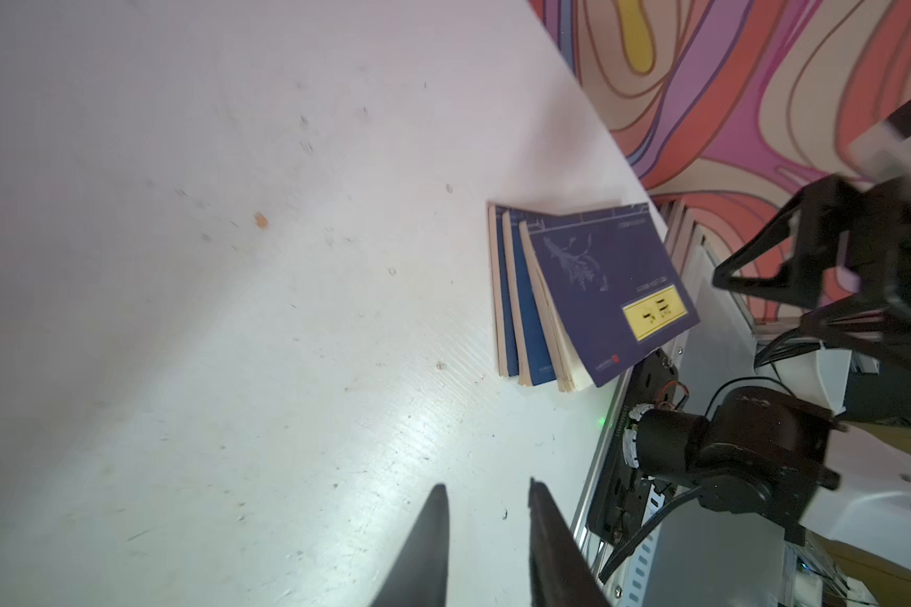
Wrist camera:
**Question:** Lateral offset, tool tip to the yellow label in mm?
**Answer:** 162 millimeters right

**Question:** Approach-axis distance from fingertips to the yellow label, please. I need it in mm.
**Answer:** roughly 234 millimeters

